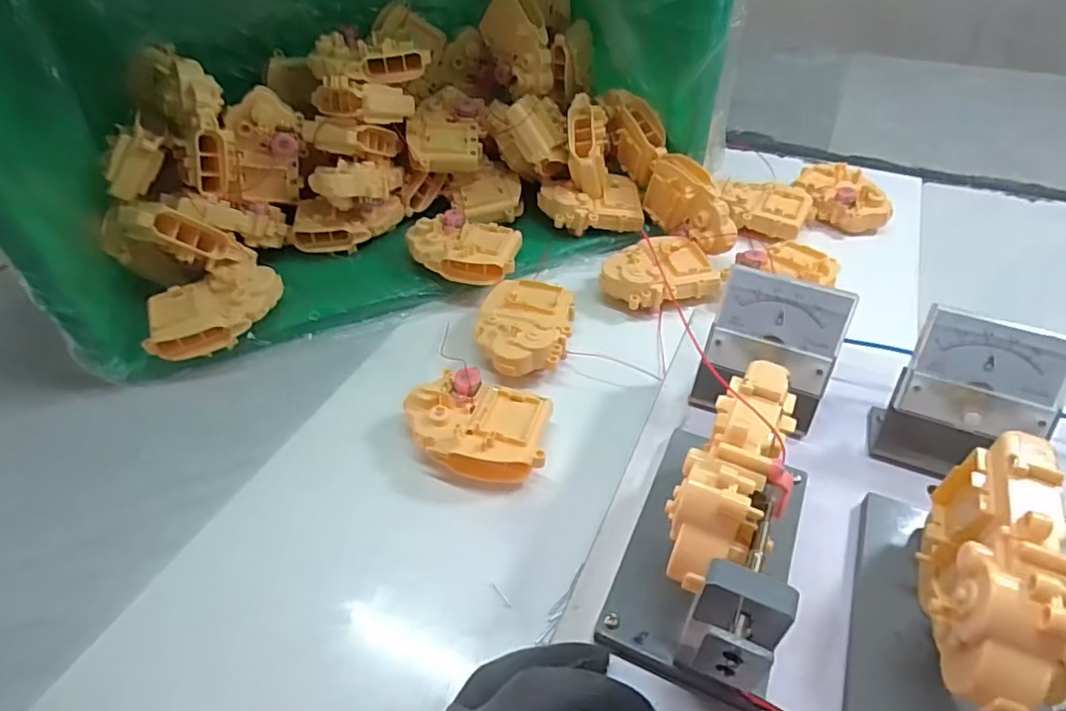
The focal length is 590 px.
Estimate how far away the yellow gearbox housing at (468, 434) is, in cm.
39.9
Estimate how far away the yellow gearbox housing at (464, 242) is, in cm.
51.3
